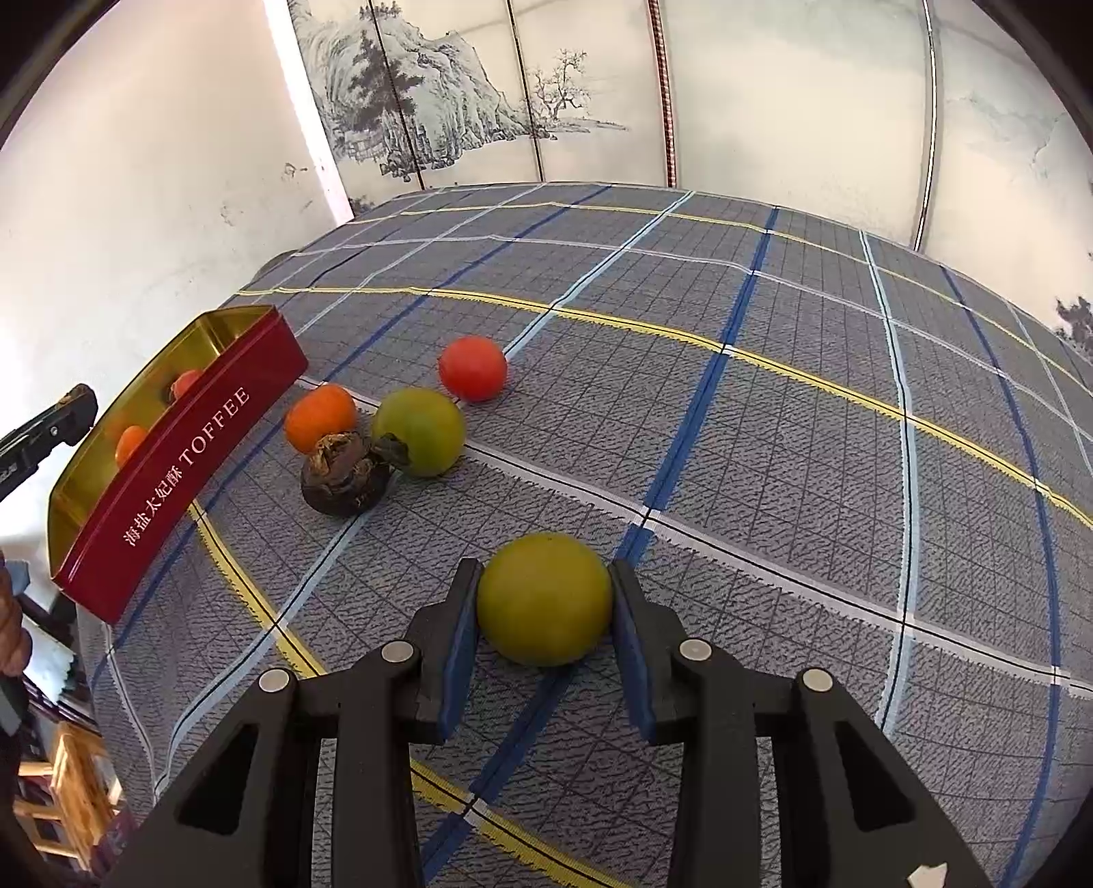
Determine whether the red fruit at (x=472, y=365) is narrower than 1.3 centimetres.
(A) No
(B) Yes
(A) No
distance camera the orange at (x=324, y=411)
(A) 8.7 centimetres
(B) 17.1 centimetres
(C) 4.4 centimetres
(B) 17.1 centimetres
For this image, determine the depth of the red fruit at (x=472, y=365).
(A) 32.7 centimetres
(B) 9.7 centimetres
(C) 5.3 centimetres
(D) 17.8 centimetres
(D) 17.8 centimetres
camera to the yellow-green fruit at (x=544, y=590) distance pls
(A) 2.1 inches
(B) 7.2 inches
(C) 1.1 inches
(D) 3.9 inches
(D) 3.9 inches
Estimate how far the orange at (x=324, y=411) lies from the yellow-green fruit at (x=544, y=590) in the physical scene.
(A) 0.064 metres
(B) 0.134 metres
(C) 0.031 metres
(B) 0.134 metres
